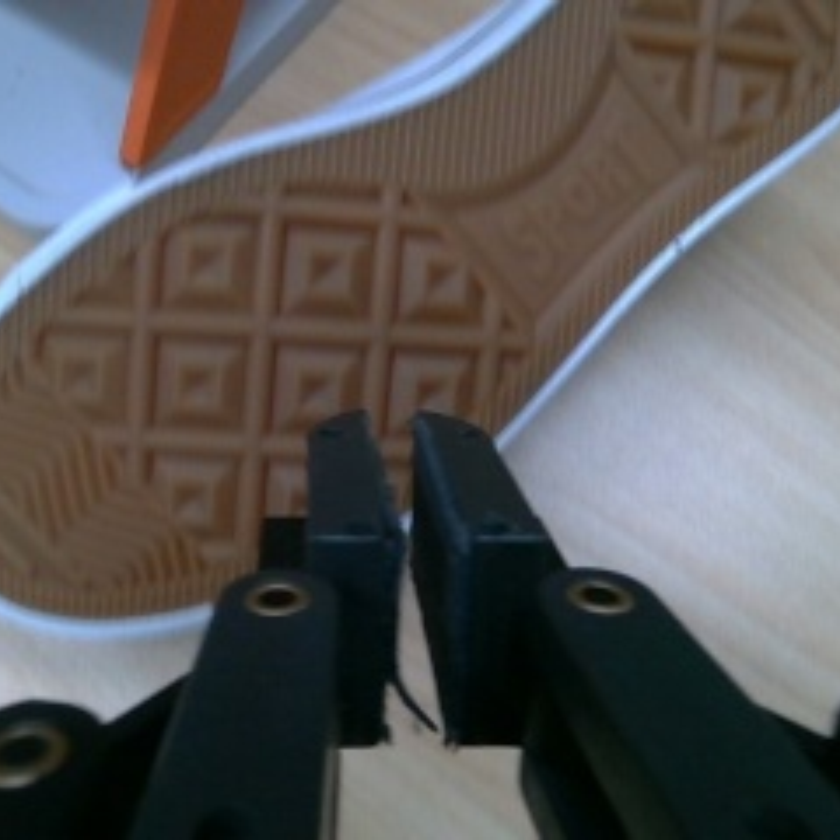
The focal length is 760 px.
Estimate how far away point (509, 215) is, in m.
0.158
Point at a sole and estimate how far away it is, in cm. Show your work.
Position in the image: (386, 260)
Edges: (322, 116), (509, 428)
Apparent size = sqrt((509 - 322)^2 + (428 - 116)^2) = 364 px
Real size ≈ 7.4 cm
Distance = focal length * real size / apparent size = 760 * 7.4 / 364 = 15.5 cm
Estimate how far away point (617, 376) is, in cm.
20.8
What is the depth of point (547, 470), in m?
0.199
